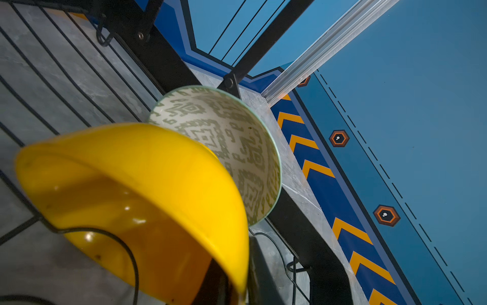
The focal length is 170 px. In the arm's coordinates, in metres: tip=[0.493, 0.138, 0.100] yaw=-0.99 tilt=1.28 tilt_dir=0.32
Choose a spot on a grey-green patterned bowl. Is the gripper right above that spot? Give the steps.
Grey-green patterned bowl: pixel (200, 111)
Going straight down, the gripper lands at: (171, 268)
Error right in the picture ≈ -0.035 m, after correcting for the viewing angle (in raw pixels, the point is right of the landing spot)
Error up in the picture ≈ 0.092 m
Picture right, in the arm's axes = (cos(yaw), sin(yaw)) = (cos(-0.99), sin(-0.99)) = (0.549, -0.836)
Picture up, in the arm's axes = (-sin(yaw), cos(yaw)) = (0.836, 0.549)
Move = error right × picture right + error up × picture up = -0.035 × (0.549, -0.836) + 0.092 × (0.836, 0.549) = (0.058, 0.080) m
New position = tip + move = (0.493, 0.138) + (0.058, 0.080) = (0.551, 0.218) m
Distance to move = √(0.058² + 0.080²) = 0.099 m
Lined up (within 0.02 m)? 0.099 ≥ 0.02, so no
